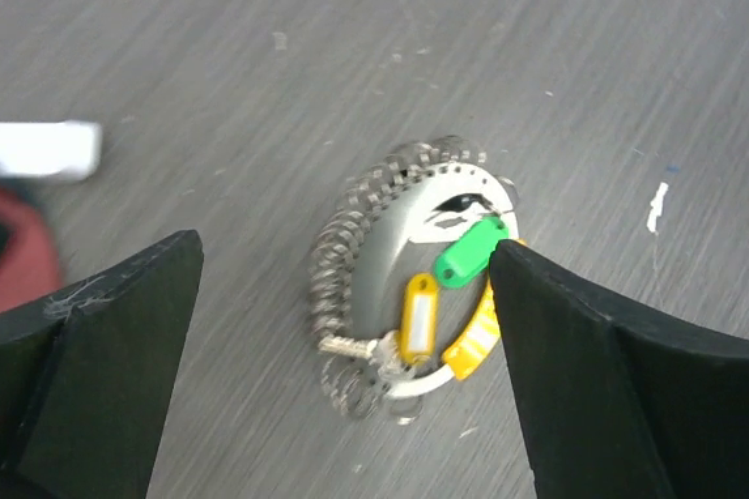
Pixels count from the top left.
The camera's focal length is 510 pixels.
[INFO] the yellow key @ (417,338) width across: 18 millimetres
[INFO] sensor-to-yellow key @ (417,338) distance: 270 millimetres
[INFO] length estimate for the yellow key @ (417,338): 47 millimetres
